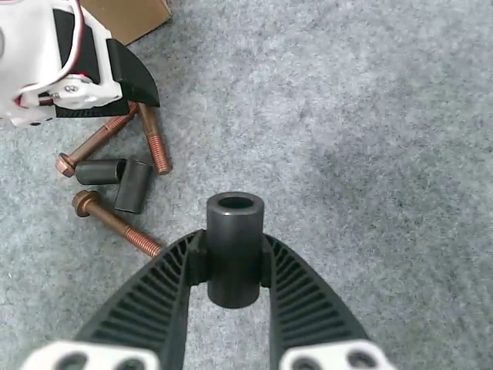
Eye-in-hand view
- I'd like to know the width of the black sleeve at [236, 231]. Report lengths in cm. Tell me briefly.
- To fit around the black sleeve at [236, 231], the fingers should spread 1.8cm.
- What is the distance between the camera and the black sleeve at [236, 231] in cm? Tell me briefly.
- The z-distance from the camera to the black sleeve at [236, 231] is 11.0cm.
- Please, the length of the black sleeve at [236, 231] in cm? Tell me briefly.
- Lengthwise, the black sleeve at [236, 231] comes in at around 4.0cm.
